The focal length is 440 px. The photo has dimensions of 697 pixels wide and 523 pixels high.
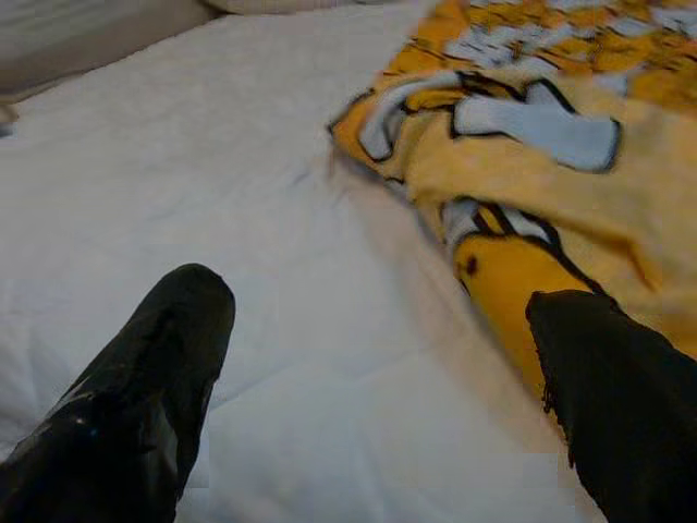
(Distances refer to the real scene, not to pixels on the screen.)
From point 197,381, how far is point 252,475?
0.706 feet

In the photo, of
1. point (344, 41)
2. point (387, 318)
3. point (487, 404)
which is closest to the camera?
point (487, 404)

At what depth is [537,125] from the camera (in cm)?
30.5

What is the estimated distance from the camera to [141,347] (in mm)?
68

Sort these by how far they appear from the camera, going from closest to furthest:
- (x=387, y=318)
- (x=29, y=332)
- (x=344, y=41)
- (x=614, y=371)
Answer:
(x=614, y=371) → (x=387, y=318) → (x=29, y=332) → (x=344, y=41)

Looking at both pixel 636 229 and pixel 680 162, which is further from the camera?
pixel 680 162

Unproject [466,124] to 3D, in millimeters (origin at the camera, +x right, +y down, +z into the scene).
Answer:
(81, -91, 301)

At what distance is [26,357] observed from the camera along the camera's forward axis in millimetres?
356

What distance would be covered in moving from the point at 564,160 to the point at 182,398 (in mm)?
295

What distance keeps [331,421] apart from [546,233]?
160 millimetres

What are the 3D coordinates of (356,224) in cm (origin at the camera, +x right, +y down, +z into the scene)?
(0.8, -2.8, 38.0)

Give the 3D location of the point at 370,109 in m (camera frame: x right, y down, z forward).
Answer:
(0.021, -0.132, 0.395)

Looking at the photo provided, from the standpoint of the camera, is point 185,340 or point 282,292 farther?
point 282,292

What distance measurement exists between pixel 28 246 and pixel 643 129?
569 mm

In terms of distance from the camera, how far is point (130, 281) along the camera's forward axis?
38.0 centimetres

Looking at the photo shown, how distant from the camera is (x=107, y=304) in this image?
1.200ft

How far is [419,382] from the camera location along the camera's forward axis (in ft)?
0.86

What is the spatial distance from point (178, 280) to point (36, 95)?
1.06m

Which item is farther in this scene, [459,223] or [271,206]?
[271,206]

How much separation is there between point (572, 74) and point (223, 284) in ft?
1.87

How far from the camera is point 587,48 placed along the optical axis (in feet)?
1.94

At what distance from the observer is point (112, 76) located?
92.8cm

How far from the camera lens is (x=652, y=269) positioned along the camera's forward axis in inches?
8.79
